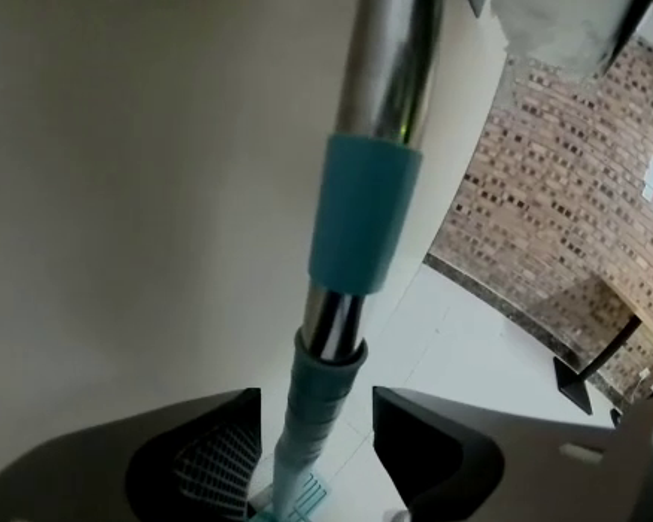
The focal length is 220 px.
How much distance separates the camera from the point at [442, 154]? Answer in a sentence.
The estimated depth of the point at [442, 154] from the camera is 0.270 m.
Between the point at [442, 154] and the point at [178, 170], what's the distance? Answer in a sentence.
The distance from the point at [442, 154] to the point at [178, 170] is 0.307 m.
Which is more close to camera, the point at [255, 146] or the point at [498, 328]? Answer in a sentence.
Comparing the point at [255, 146] with the point at [498, 328], the nearer to the camera is the point at [255, 146].
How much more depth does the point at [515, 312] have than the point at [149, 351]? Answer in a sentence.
The additional distance from the camera to the point at [515, 312], beyond the point at [149, 351], is 1.508 m.
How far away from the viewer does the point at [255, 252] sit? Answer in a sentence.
The depth of the point at [255, 252] is 0.127 m.
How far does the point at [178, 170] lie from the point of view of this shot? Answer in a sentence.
Along the camera's viewing axis, the point at [178, 170] is 0.073 m out.
